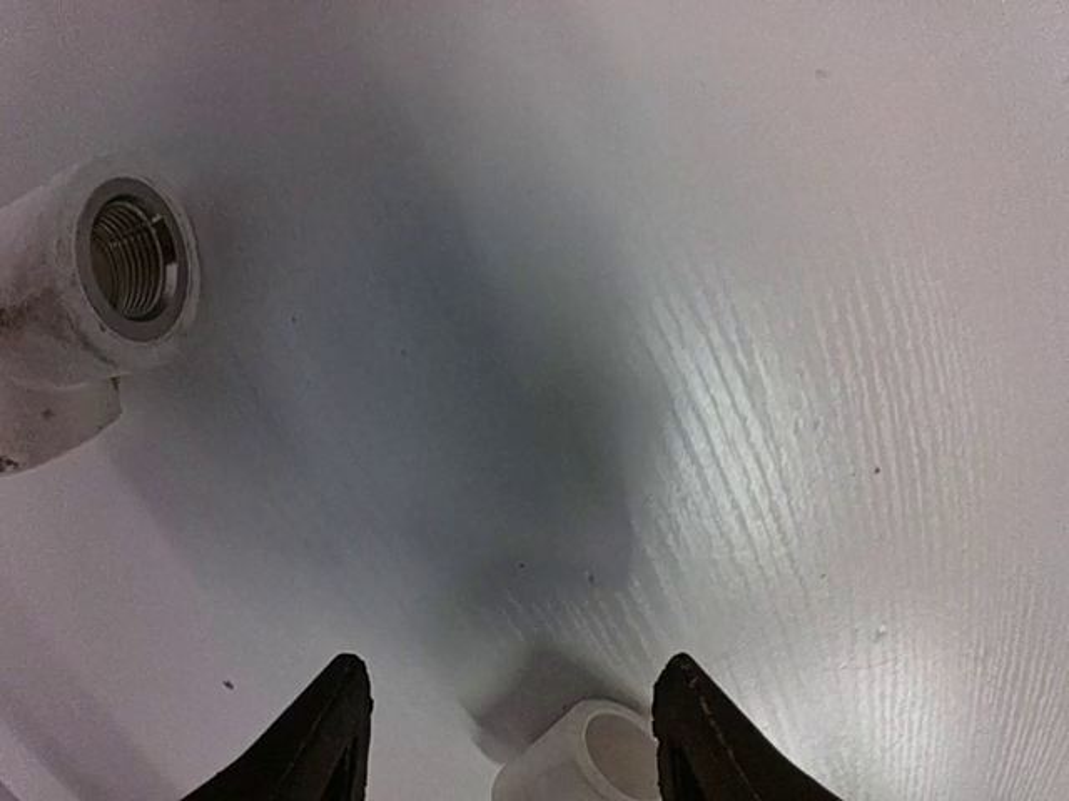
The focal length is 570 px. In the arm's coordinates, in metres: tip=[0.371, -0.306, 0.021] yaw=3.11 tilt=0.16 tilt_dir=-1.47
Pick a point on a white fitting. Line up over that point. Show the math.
White fitting: pixel (97, 249)
Going straight down, the gripper lands at: (523, 610)
Offset right in the picture ≈ -0.065 m
Offset up in the picture ≈ 0.078 m
Picture right, in the arm's axes = (cos(yaw), sin(yaw)) = (cos(3.11), sin(3.11)) = (-1.000, 0.032)
Picture up, in the arm's axes = (-sin(yaw), cos(yaw)) = (-0.032, -1.000)
Move = offset right · picture right + offset up · picture up = -0.065 · (-1.000, 0.032) + 0.078 · (-0.032, -1.000) = (0.063, -0.080) m
New position = tip + move = (0.371, -0.306) + (0.063, -0.080) = (0.434, -0.386) m
Length of the move = √(0.063² + (-0.080)²) = 0.102 m
Already lined up (within 0.02 m)? 0.102 ≥ 0.02, so no
